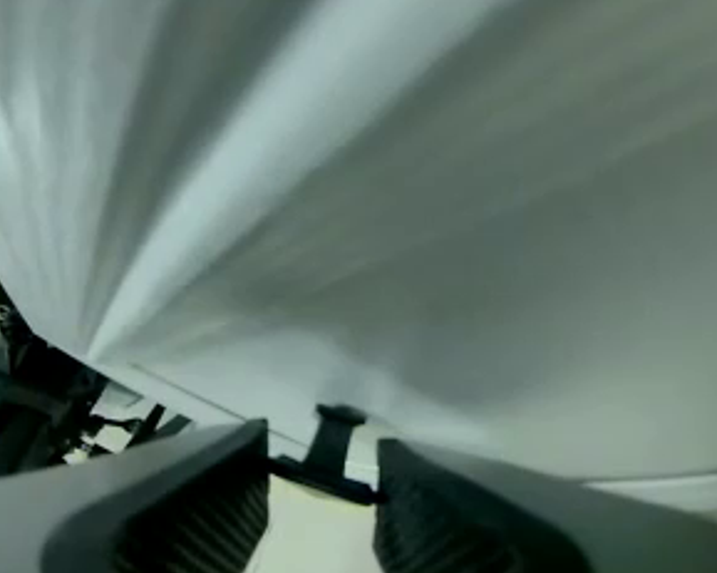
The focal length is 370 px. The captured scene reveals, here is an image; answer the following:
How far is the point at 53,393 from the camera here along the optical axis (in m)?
0.704

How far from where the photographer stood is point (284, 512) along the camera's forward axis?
1.985 feet

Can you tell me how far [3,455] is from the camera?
59.3 cm

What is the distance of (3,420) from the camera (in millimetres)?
651

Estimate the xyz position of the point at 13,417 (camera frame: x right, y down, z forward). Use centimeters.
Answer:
(-78.3, 33.0, 65.1)

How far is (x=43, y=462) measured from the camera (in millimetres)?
700

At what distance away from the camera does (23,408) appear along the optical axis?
0.663m

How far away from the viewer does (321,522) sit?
1.790 feet

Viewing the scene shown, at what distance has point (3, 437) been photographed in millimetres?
614

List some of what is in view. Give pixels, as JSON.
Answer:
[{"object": "black knob", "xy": [333, 445]}]
